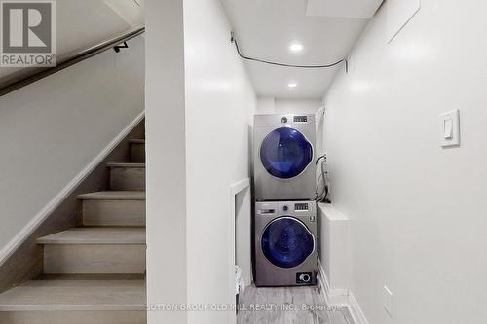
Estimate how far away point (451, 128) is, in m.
0.901
